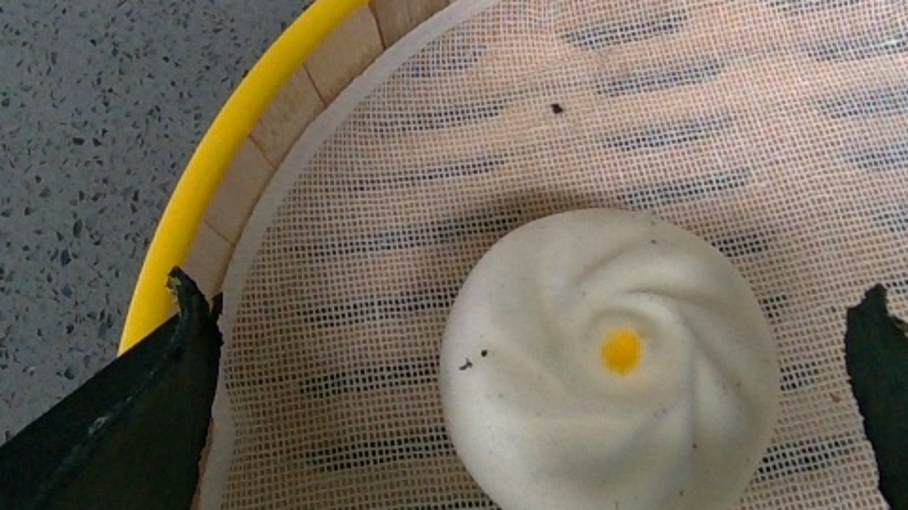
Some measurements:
Input: Does the direction the gripper faces take it within 5 cm of the yellow-rimmed wooden steamer basket at (780, 42)? Answer yes or no.
Output: no
Input: What forward distance along the gripper's pointing direction separates the fingertips from the yellow-rimmed wooden steamer basket at (780, 42)? Round it. Tell me briefly.
Output: 8 cm.
